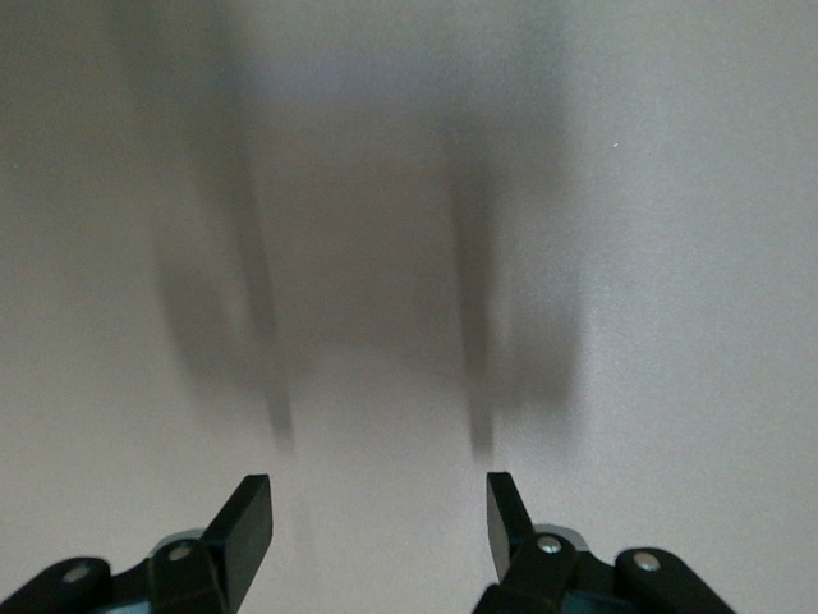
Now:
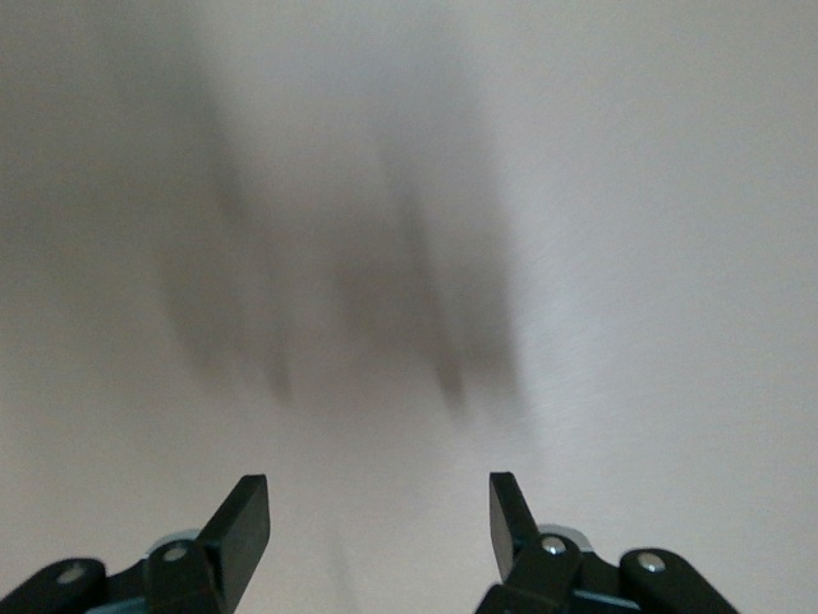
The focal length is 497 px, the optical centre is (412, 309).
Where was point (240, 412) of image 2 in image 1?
[275, 345]
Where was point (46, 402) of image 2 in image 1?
[27, 290]
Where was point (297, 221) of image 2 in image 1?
[390, 94]
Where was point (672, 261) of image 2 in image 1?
out of view
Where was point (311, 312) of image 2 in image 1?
[389, 228]
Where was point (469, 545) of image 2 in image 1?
hidden
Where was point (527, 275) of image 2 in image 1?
[703, 226]
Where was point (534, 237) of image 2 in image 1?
[730, 172]
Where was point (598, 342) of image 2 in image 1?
[779, 335]
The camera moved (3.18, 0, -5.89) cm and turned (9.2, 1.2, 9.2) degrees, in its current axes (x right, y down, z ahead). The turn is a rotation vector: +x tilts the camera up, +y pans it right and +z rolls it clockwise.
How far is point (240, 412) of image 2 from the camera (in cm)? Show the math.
In image 1: (275, 345)
Lens distortion: small
Corrected for the turn = (275, 345) rotated by (-9.2, -1.2, -9.2) degrees = (274, 450)
Disparity in y = 450 - 412 = 38 px
Pixels from centre = 450 - 309 = 141 px
Depth = (focal length * move down - pixels from centre * move ahead) / disparity = (497 * 0 - 141 * (-5.89)) / 38 = (0 - (-830.49)) / 38 = 830.49 / 38 = 21.9 cm
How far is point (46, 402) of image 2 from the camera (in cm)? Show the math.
In image 1: (27, 290)
Lens distortion: small
Corrected for the turn = (27, 290) rotated by (-9.2, -1.2, -9.2) degrees = (12, 435)
Disparity in x = 12 - 46 = -34 px
Pixels from centre = 12 - 412 = -400 px
Depth = (focal length * move right - pixels from centre * move ahead) / disparity = (497 * 3.18 - (-400) * (-5.89)) / (-34) = (1580.46 - 2356) / (-34) = -775.54 / (-34) = 22.8 cm
